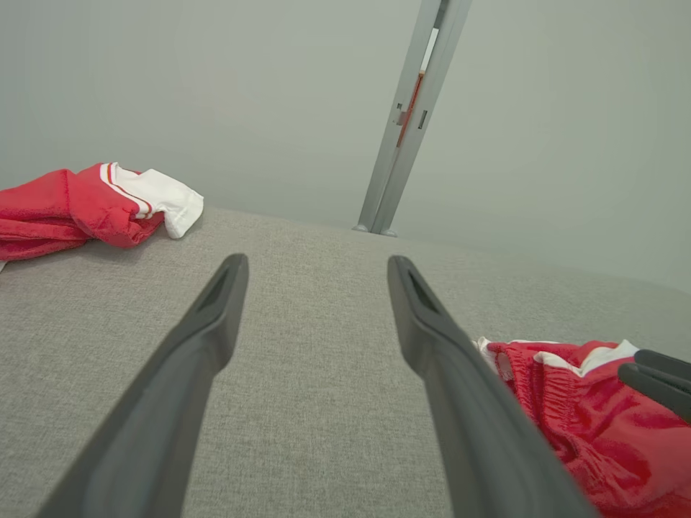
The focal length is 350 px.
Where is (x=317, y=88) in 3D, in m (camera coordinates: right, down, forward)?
(-0.051, -0.315, 0.631)

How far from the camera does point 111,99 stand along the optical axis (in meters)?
0.597

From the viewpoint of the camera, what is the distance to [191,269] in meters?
0.303

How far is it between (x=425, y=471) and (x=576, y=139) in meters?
0.755

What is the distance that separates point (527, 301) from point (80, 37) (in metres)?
0.802

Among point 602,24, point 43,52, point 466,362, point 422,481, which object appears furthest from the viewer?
point 602,24

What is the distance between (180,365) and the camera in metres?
0.066

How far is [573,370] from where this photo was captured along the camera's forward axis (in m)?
0.255

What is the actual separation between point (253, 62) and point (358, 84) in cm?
19.3

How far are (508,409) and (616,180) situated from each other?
0.926 m

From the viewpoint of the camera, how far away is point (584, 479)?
188mm

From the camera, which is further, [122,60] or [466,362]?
[122,60]

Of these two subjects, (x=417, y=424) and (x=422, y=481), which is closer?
(x=422, y=481)

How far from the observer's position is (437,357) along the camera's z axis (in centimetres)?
7.7

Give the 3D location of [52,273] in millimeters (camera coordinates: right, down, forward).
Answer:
(-240, 12, 260)

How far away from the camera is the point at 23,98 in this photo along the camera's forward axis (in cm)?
57.6

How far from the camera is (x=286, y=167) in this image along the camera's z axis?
703 millimetres

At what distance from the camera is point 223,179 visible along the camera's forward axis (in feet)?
2.302

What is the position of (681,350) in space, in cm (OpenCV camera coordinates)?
(36.3, 10.0, 40.7)

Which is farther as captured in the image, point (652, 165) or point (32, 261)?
point (652, 165)

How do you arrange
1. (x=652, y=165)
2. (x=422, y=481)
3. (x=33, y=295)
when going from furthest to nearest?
(x=652, y=165)
(x=33, y=295)
(x=422, y=481)

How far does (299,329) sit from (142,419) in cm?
22.3

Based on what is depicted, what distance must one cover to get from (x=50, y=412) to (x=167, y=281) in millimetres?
126
